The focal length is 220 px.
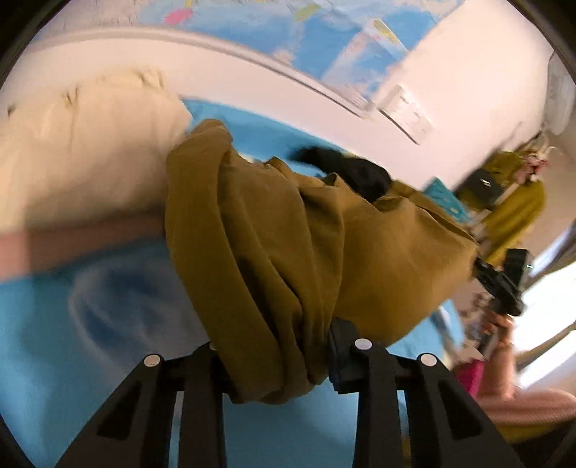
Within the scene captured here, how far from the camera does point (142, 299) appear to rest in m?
0.14

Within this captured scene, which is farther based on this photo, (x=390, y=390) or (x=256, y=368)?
(x=256, y=368)

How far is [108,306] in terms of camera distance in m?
0.12

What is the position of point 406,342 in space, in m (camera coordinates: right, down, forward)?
(0.191, 0.151, 0.299)

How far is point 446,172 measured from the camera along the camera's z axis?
784 mm

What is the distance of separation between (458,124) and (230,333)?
0.88m

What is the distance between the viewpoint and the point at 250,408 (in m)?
0.14

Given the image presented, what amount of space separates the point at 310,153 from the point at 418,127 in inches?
14.50

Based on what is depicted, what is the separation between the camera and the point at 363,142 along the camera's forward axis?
0.50 meters

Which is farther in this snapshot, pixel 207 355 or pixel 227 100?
pixel 227 100

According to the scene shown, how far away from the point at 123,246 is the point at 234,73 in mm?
303

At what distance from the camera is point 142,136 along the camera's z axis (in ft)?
0.47

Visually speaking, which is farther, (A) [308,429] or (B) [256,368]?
(A) [308,429]

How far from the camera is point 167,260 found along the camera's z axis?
17.3 cm

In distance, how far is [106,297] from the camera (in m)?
0.12

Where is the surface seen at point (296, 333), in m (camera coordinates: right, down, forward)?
(0.003, 0.034, 0.085)

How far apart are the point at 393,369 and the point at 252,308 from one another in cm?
5.2

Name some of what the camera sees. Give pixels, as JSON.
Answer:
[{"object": "mustard garment", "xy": [288, 230]}, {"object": "window", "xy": [547, 305]}]
